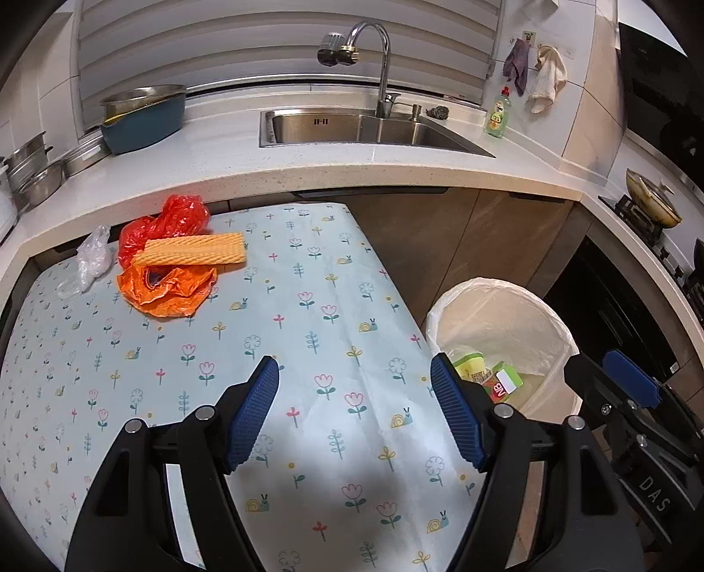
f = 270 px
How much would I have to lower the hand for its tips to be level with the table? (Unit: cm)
Approx. 10.0 cm

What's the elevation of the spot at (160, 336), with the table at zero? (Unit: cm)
Approx. 0.0 cm

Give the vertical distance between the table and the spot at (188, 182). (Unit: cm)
Approx. 6.7 cm

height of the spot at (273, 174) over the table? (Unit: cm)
Approx. 5.7 cm

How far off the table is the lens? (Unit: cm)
Approx. 21.8 cm

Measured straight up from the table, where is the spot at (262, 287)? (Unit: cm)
Approx. 0.0 cm

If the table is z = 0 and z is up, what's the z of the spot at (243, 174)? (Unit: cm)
Approx. 6.4 cm

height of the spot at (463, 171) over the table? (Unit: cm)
Approx. 5.6 cm

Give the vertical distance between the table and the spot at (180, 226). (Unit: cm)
Approx. 4.0 cm

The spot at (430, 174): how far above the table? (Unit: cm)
Approx. 4.6 cm

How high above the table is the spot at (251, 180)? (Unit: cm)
Approx. 5.3 cm

